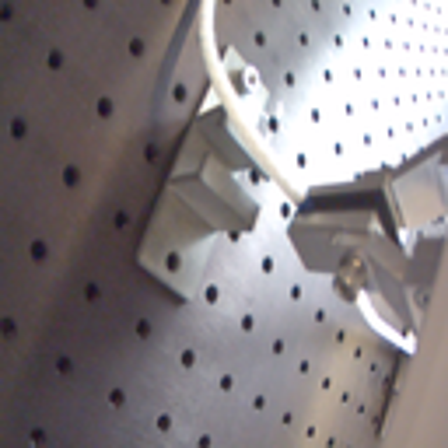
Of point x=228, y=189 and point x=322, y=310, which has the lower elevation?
It's point x=322, y=310.
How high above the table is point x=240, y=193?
Its height is 2.8 cm.
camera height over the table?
It's 13.9 cm up.
